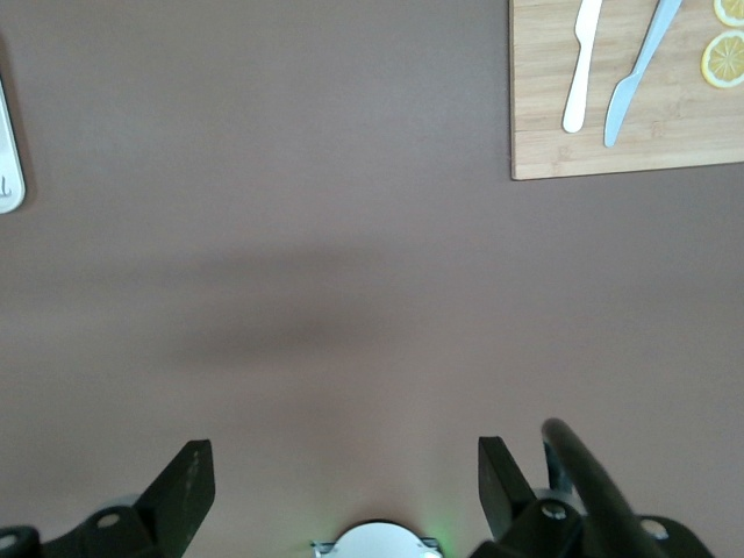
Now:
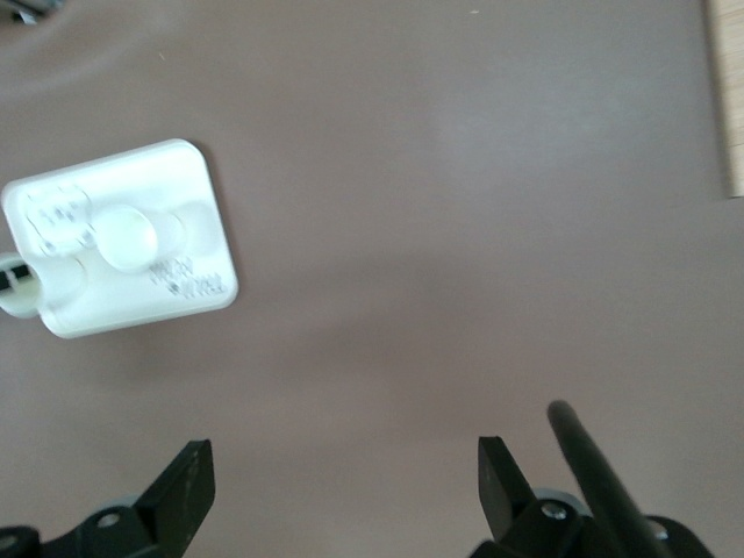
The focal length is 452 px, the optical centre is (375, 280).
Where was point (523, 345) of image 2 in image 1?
[315, 292]
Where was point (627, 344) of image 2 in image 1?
[409, 303]
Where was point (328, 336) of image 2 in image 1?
[122, 258]
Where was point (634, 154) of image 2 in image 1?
[433, 122]
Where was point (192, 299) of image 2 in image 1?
out of view
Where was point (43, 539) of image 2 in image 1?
on the gripper
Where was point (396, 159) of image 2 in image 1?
[208, 85]
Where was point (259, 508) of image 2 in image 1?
[35, 432]
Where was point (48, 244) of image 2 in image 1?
out of view
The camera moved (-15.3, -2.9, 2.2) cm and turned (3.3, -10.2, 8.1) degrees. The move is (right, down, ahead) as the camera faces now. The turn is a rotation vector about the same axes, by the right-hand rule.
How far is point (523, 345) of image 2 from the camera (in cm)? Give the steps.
In image 1: (315, 292)
Lens distortion: small
With the camera's turn undone = (315, 292) rotated by (-3.3, 10.2, -8.1) degrees = (400, 321)
Shift in x = 400 - 523 = -123 px
Pixels from centre = 400 - 375 = 25 px
Depth = (focal length · move right - pixels from centre · move ahead) / shift = (452 · (-15.3) - 25 · 2.2) / (-123) = (-6915.6 - 55) / (-123) = -6970.6 / (-123) = 56.7 cm
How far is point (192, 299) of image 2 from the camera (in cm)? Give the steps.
In image 1: out of view, so can't triangulate
Depth by eye ≈ 61.2 cm
